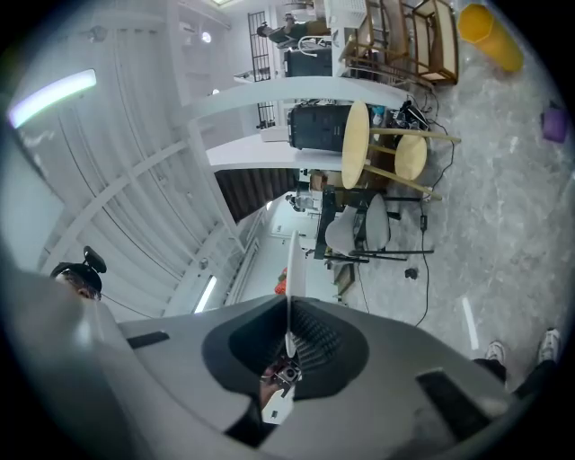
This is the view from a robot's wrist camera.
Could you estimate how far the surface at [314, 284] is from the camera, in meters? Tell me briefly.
It's about 3.08 metres away.
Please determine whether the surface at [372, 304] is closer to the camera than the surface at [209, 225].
yes
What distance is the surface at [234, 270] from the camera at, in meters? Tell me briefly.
It's 3.30 metres away.
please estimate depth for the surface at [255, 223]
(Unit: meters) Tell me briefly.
It's 3.80 metres away.
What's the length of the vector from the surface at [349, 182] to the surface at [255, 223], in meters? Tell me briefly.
About 3.31 metres apart.
